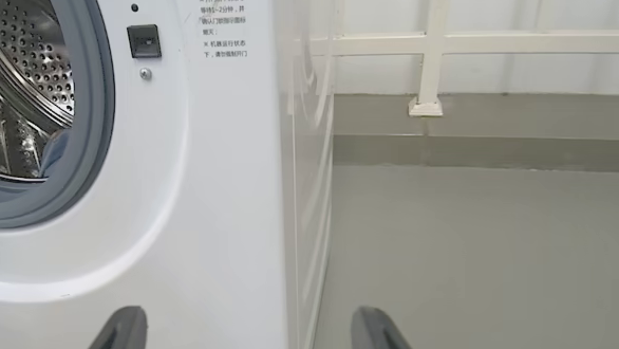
Which one is farther, camera-wise: the point at column 308, row 140 or the white railing seen at column 614, row 43? The white railing seen at column 614, row 43 is more distant.
What's the distance to the point at column 313, row 319 from the camera position? Give it in cm. A rough figure will do. The camera is 65 cm from the point at column 313, row 319.
I need to know: is the point at column 496, row 331 over 90 cm from the camera? Answer yes or no. No.
If you measured straight from the white railing seen at column 614, row 43 to the point at column 455, row 117 with a ruler, what would you get? Give it in cm. A rough figure will do. Somewhere around 31 cm.
Which sits closer to the camera, the point at column 15, row 259 or the point at column 589, row 98, in this frame? The point at column 15, row 259, it seems.
